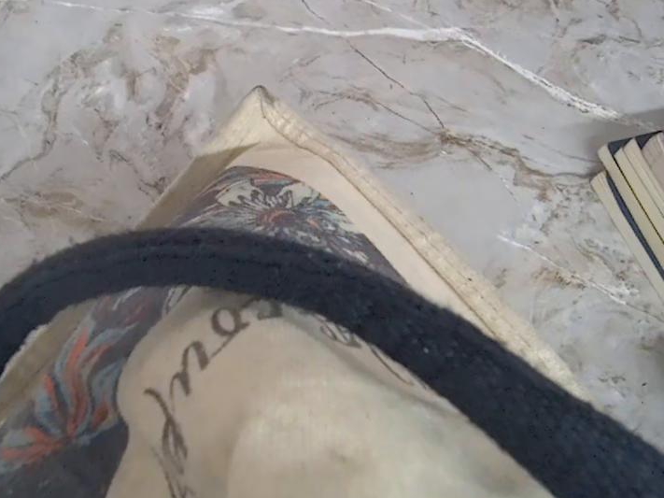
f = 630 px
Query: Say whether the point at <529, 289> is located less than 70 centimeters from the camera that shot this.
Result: Yes
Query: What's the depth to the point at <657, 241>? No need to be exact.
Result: Looks like 44 centimeters.
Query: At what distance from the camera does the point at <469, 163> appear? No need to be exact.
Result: Approximately 46 centimeters.
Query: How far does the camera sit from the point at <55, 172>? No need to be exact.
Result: The depth is 40 centimeters.
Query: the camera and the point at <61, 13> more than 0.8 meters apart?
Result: No
